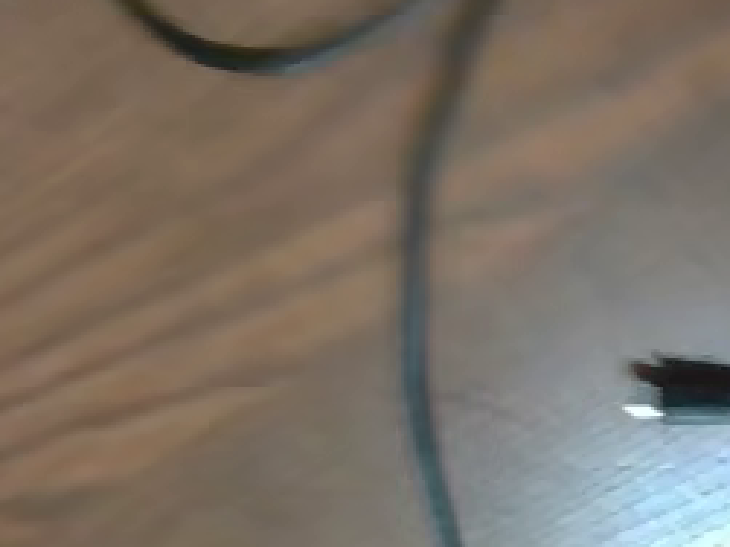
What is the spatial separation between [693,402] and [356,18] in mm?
132

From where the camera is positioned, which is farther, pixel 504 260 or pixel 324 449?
pixel 324 449

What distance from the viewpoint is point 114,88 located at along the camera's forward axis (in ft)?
0.922

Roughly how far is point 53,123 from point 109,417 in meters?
0.085

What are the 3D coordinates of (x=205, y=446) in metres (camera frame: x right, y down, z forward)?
(-0.045, 0.051, 0.290)

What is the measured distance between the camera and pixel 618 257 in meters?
0.238

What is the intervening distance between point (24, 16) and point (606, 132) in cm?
16.2

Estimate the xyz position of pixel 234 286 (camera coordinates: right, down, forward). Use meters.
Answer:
(-0.035, 0.004, 0.278)

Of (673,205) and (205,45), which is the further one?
(205,45)

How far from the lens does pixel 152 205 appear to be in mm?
283

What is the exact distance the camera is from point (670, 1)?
0.224 m

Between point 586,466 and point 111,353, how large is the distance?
0.466ft

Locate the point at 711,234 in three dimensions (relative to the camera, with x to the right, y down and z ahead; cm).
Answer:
(8.7, -1.0, 22.8)

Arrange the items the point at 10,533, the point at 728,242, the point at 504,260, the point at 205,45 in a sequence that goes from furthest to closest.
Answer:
1. the point at 10,533
2. the point at 205,45
3. the point at 504,260
4. the point at 728,242

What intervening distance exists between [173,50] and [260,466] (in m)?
0.117

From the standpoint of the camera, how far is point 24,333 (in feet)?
1.000

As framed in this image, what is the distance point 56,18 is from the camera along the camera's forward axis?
0.932 feet

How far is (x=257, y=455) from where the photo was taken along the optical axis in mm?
284

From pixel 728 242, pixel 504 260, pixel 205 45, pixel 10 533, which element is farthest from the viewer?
pixel 10 533

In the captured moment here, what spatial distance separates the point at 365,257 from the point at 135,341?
7.6cm

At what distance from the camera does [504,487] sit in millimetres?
258

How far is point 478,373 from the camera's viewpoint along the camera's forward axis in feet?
0.839

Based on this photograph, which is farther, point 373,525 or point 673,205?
point 373,525
